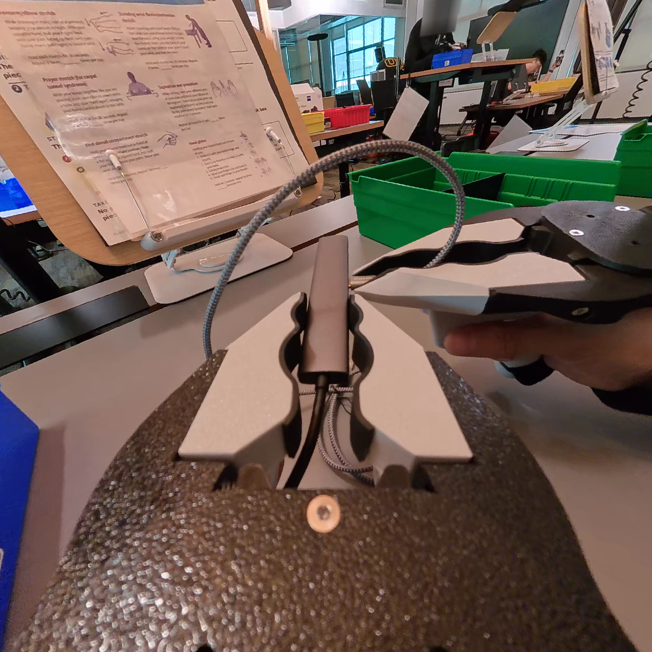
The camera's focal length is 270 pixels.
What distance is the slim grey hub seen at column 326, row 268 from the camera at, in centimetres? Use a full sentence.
In this image, the depth of the slim grey hub seen at column 326, row 268 is roughly 16.0 cm.

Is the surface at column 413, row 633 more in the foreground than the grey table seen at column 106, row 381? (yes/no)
Yes.

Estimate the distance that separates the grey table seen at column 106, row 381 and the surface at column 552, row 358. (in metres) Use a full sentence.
The distance separating the grey table seen at column 106, row 381 and the surface at column 552, row 358 is roughly 0.383 m.

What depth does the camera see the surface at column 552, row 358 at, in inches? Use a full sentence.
The range from the camera to the surface at column 552, row 358 is 6.6 in.

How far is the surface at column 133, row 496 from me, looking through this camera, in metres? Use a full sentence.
The surface at column 133, row 496 has a depth from the camera of 0.056 m.

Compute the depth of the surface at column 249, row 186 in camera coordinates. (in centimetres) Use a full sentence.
Along the camera's viewing axis, the surface at column 249, row 186 is 35.3 cm out.

